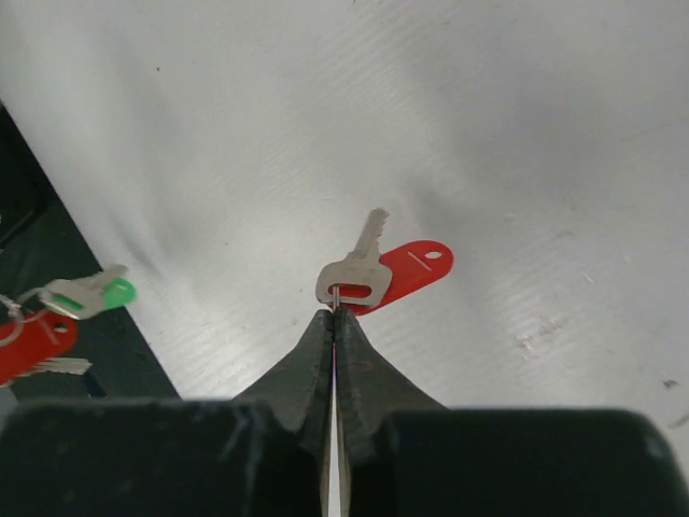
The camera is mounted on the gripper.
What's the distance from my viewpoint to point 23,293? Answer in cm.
The distance between the lens and point 23,293 is 30.5 cm.
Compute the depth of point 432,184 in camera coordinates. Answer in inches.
From where the picture was taken, point 432,184 is about 8.6 in away.
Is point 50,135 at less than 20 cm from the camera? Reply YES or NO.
NO.
